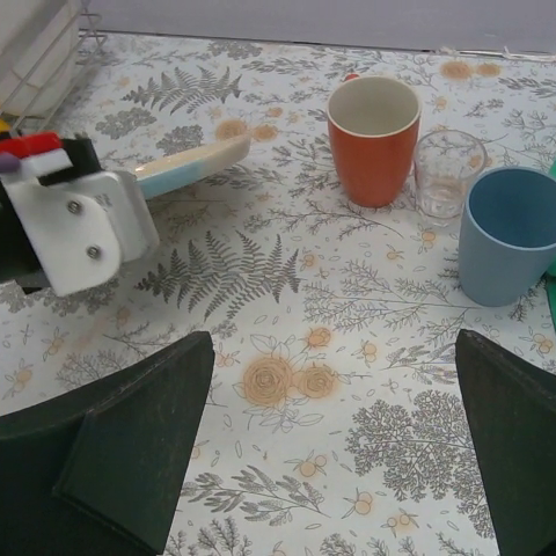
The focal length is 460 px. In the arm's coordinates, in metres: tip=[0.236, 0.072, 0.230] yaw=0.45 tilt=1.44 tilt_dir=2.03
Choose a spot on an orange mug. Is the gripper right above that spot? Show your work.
Orange mug: at (373, 139)
Going straight down, the gripper lands at: (356, 468)
Gap right in the image ≈ 0.023 m
Gap up in the image ≈ 0.232 m
Image right, in the arm's axes = (cos(yaw), sin(yaw)) = (cos(0.45), sin(0.45)) = (0.900, 0.435)
Image up, in the arm's axes = (-sin(yaw), cos(yaw)) = (-0.435, 0.900)
Move = gap right × image right + gap up × image up = 0.023 × (0.900, 0.435) + 0.232 × (-0.435, 0.900) = (-0.080, 0.219) m
New position = tip + move = (0.236, 0.072) + (-0.080, 0.219) = (0.156, 0.291) m
Length of the move = √((-0.080)² + 0.219²) = 0.233 m
Lined up (within 0.02 m)? 0.233 ≥ 0.02, so no
